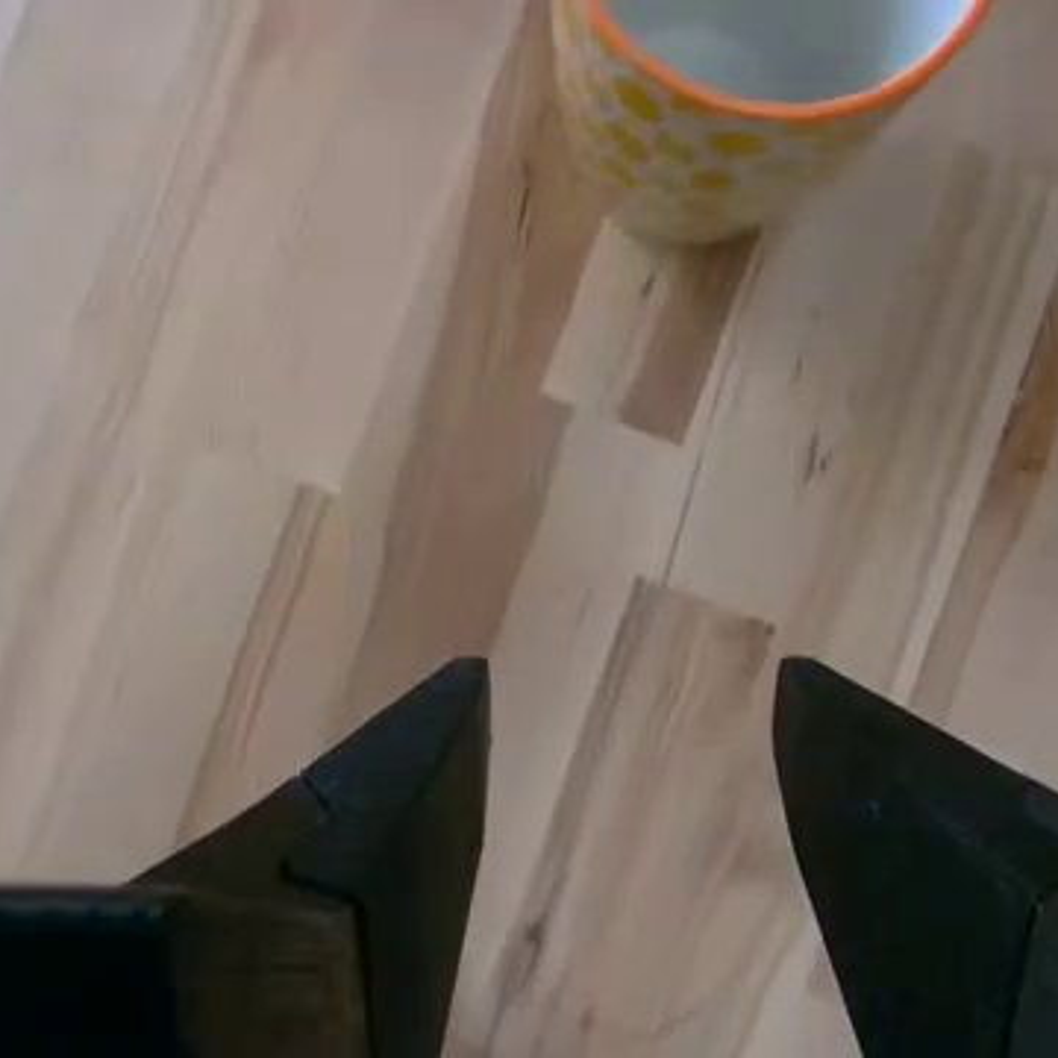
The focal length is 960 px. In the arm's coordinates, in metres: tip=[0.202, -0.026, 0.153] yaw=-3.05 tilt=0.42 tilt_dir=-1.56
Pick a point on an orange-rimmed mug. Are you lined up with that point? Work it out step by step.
Orange-rimmed mug: pixel (674, 83)
Spot straight below the gripper: (578, 641)
Gap right in the image ≈ 0.013 m
Gap up in the image ≈ 0.105 m
Image right, in the arm's axes = (cos(yaw), sin(yaw)) = (cos(-3.05), sin(-3.05)) = (-0.996, -0.091)
Image up, in the arm's axes = (-sin(yaw), cos(yaw)) = (0.091, -0.996)
Move = gap right × image right + gap up × image up = 0.013 × (-0.996, -0.091) + 0.105 × (0.091, -0.996) = (-0.003, -0.106) m
Target = tip + move = (0.202, -0.026) + (-0.003, -0.106) = (0.199, -0.132) m
Length of the move = √((-0.003)² + (-0.106)²) = 0.106 m
Lined up (within 0.02 m)? 0.106 ≥ 0.02, so no
